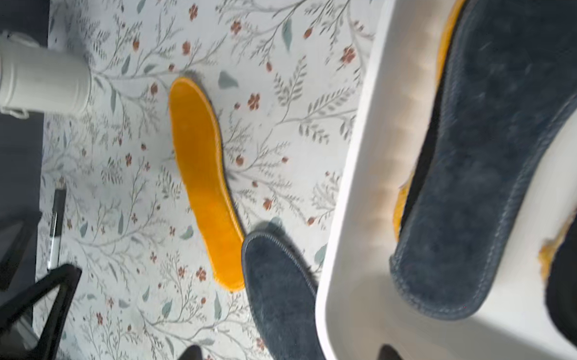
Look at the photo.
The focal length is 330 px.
**Question:** the depth at the spot at (405, 165)?
**Answer:** Around 10.0 inches

**Question:** From where this photo was taken, how far away is the spot at (358, 180)?
**Answer:** Around 8.5 inches

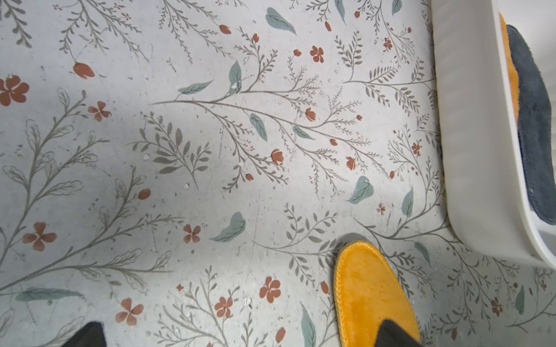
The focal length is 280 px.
**Question:** the depth at the spot at (121, 46)?
**Answer:** Around 6.9 inches

**Question:** From where this photo was taken, how far away is the spot at (220, 298)?
**Answer:** Around 7.0 inches

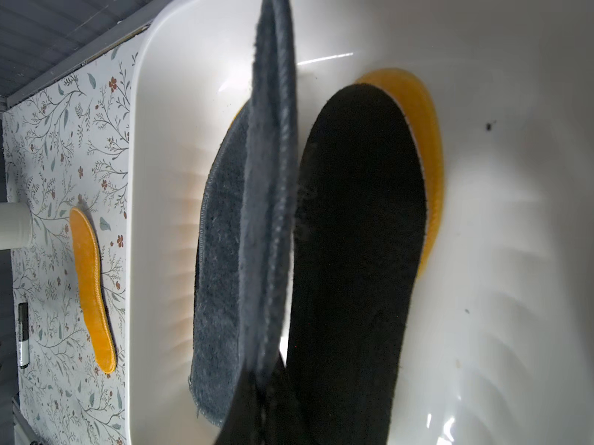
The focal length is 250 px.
**Question:** the depth at the spot at (43, 253)?
**Answer:** Around 17.0 inches

**Question:** From where this photo was taken, how far away is the spot at (52, 288)?
**Answer:** Around 16.6 inches

